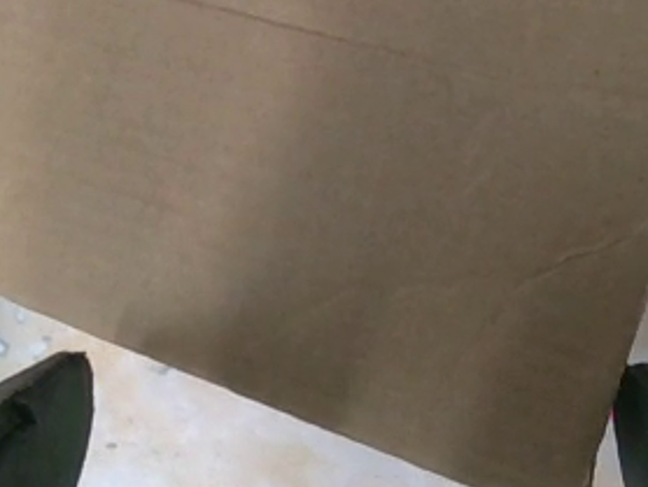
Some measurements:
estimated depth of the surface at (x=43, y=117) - 16.6 cm
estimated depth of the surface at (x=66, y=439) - 13.8 cm
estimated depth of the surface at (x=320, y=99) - 14.6 cm
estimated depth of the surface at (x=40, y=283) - 16.9 cm
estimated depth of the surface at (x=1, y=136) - 16.9 cm
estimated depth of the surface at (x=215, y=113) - 15.3 cm
